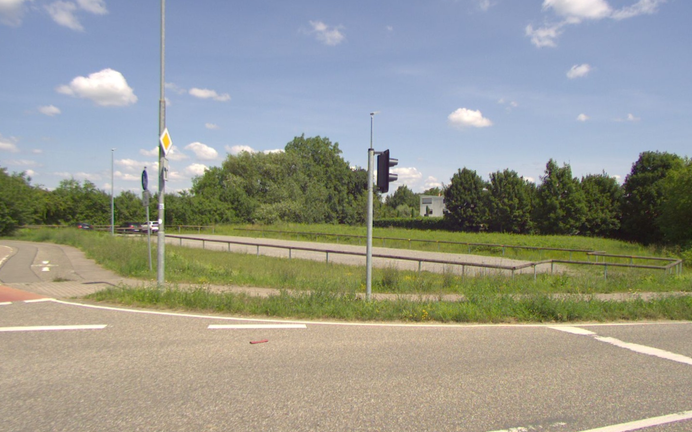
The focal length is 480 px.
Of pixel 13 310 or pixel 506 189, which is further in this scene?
pixel 506 189

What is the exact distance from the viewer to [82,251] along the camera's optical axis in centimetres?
2074

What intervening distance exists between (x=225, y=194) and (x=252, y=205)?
15.1 ft

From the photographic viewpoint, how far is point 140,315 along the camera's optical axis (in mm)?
7767

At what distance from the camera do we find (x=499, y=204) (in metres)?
68.2

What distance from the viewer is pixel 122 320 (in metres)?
7.40

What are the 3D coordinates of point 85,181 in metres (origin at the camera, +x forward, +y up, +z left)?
(58.32, 4.06, 31.86)

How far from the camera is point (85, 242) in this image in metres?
21.3

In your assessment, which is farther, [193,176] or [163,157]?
[193,176]

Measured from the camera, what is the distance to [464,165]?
79.3 m

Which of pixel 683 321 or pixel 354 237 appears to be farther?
pixel 354 237

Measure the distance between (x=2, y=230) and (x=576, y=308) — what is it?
1395 inches

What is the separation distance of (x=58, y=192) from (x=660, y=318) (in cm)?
6187

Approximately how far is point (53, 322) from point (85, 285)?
458 cm

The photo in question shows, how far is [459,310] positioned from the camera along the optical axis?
8243 mm

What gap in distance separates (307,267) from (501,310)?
17333 millimetres

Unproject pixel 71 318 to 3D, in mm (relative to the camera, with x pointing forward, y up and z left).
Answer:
(7424, -1551, 4319)

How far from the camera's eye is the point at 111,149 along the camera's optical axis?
138 ft

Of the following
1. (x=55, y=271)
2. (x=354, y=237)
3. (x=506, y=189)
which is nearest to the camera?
(x=55, y=271)

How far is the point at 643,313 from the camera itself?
29.7 ft

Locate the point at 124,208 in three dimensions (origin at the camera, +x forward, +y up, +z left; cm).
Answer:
(6255, 92, 2906)

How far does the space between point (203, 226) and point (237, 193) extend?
854cm

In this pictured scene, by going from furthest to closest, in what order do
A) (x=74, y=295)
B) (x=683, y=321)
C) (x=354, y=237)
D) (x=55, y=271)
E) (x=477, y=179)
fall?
(x=477, y=179) → (x=354, y=237) → (x=55, y=271) → (x=74, y=295) → (x=683, y=321)
